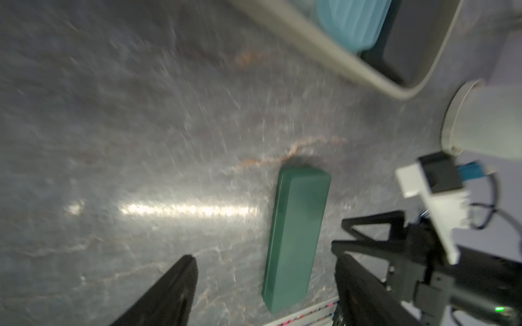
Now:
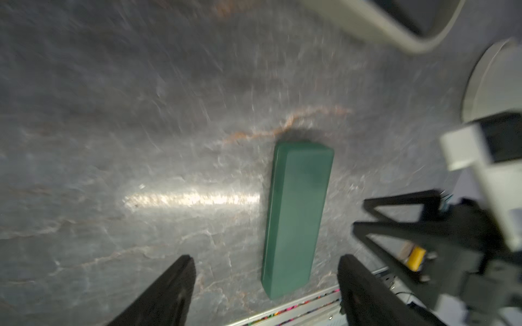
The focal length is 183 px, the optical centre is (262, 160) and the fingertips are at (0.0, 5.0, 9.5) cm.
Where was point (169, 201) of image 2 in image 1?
[186, 220]
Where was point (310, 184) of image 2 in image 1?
[309, 205]
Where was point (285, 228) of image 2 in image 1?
[286, 245]
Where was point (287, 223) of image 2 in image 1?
[288, 240]
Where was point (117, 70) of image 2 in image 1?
[154, 108]
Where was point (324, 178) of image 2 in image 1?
[322, 200]
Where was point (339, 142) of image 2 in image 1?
[336, 167]
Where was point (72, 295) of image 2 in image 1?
[91, 308]
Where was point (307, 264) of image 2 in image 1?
[305, 278]
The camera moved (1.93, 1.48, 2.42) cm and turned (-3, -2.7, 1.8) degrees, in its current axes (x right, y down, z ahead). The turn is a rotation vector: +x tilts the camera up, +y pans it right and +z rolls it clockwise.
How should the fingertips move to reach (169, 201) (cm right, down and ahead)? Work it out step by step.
Same point in image 1: (186, 220)
Lens distortion: small
Without the rotation = (186, 220) rotated by (3, 2.7, -1.8) degrees = (199, 211)
Parallax in x = 199 - 169 = 30 px
Pixels from centre = 199 - 262 = -63 px
Depth = (focal length · move right - pixels from centre · move ahead) / parallax = (183 · 1.93 - (-63) · 2.42) / 30 = (353.19 - (-152.46)) / 30 = 505.65 / 30 = 16.9 cm
Right of the camera ≈ -8.7 cm
Down from the camera ≈ 3.5 cm
Offset = (right, down, depth) - fingertips = (-8.7, 3.5, 16.9) - (0.0, 5.0, 9.5) = (-8.7, -1.5, 7.4) cm
Between the fingers? no
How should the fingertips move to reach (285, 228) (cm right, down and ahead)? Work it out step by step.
Same point in image 1: (286, 245)
Lens distortion: small
Without the rotation = (286, 245) rotated by (3, 2.7, -1.8) degrees = (297, 233)
Parallax in x = 297 - 285 = 12 px
Pixels from centre = 297 - 262 = 35 px
Depth = (focal length · move right - pixels from centre · move ahead) / parallax = (183 · 1.93 - 35 · 2.42) / 12 = (353.19 - 84.7) / 12 = 268.49 / 12 = 22.4 cm
Right of the camera ≈ 2.7 cm
Down from the camera ≈ 7.7 cm
Offset = (right, down, depth) - fingertips = (2.7, 7.7, 22.4) - (0.0, 5.0, 9.5) = (2.7, 2.7, 12.9) cm
Between the fingers? no
